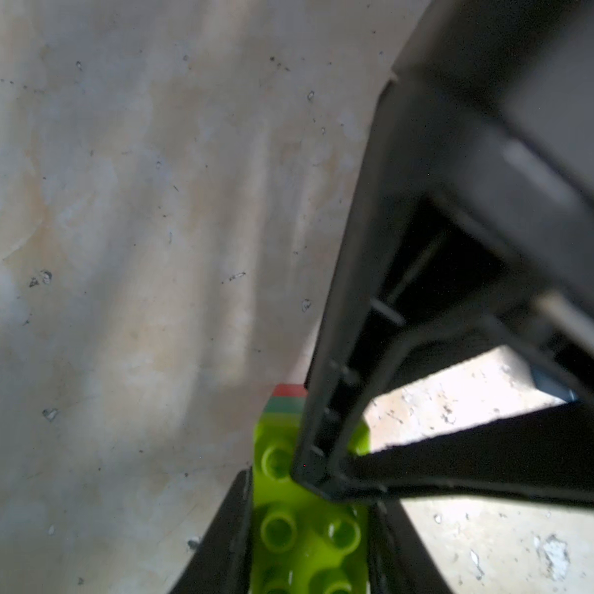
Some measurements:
<question>Compute the displacement from the fingertips to the lime-green lego brick near (x=292, y=570) in the end-effector frame.</question>
<answer>left: 0.6cm, down: 0.6cm and back: 1.7cm</answer>
